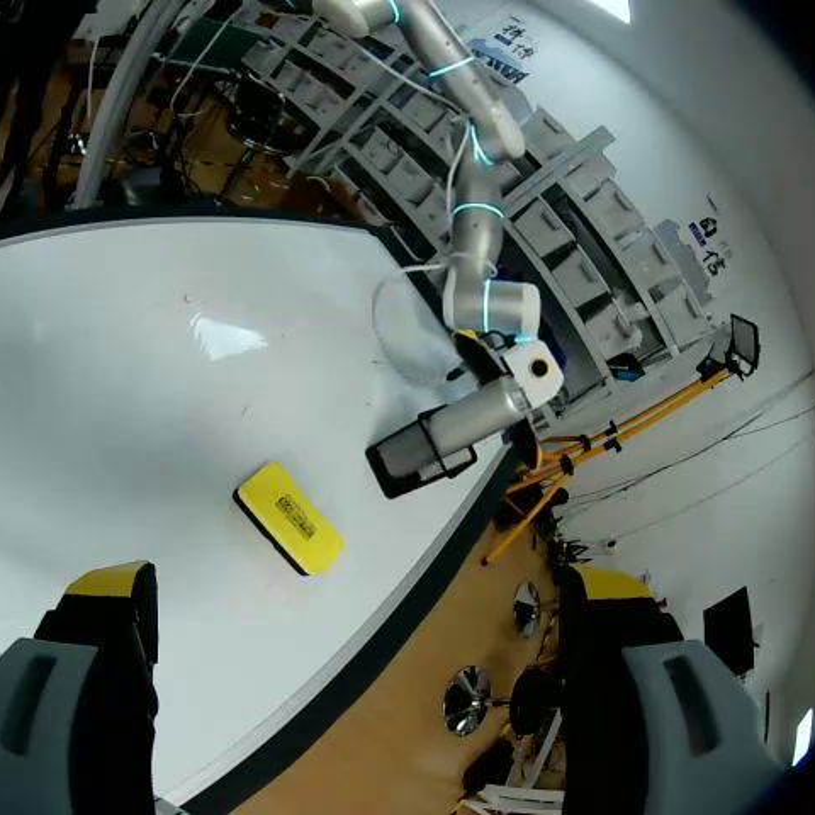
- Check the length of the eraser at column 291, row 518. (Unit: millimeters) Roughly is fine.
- ~110 mm
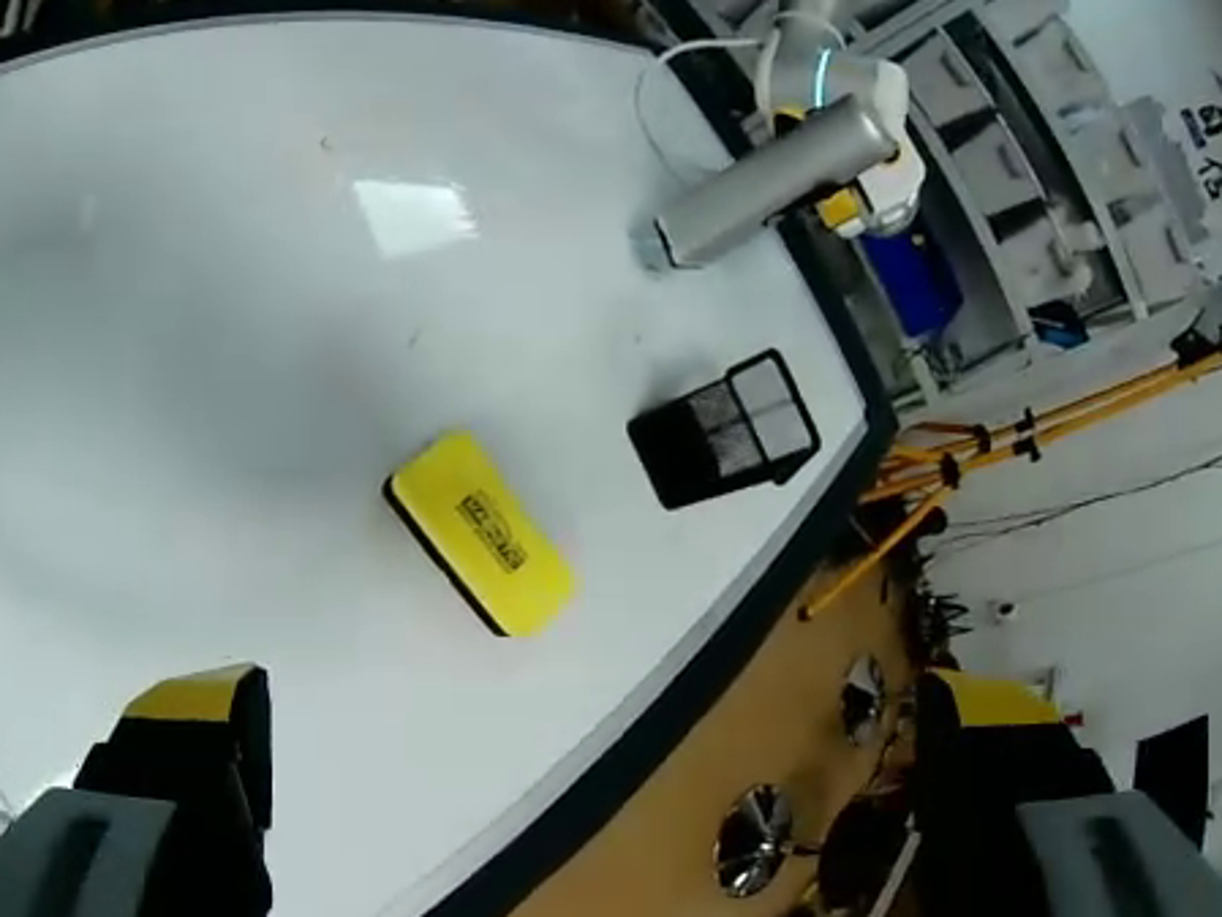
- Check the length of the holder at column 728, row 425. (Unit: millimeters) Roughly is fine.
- ~124 mm
